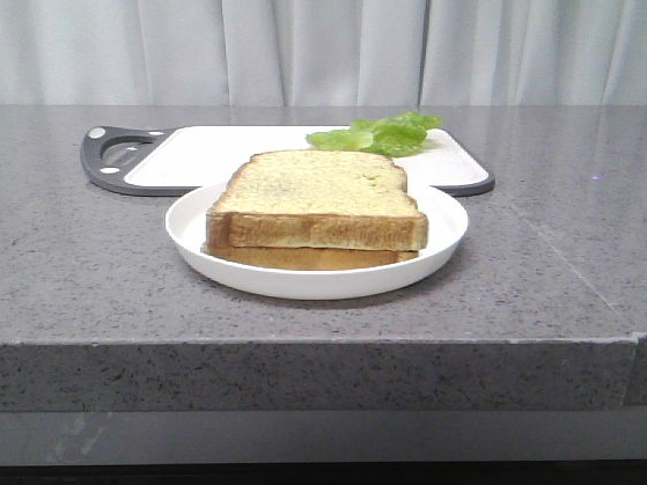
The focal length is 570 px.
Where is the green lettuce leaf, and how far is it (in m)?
(394, 136), 0.545 m
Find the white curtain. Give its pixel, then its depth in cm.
(4, 45), 81.9 cm
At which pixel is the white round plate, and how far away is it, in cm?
(190, 215), 37.8 cm
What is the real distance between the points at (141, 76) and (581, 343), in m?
0.751
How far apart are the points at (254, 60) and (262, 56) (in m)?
0.013
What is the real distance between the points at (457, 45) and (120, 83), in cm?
49.8
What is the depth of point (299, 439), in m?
0.306
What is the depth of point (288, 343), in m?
0.261
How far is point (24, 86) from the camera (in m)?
0.838
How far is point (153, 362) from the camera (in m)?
0.262
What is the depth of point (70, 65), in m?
0.834
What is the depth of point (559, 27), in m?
0.841
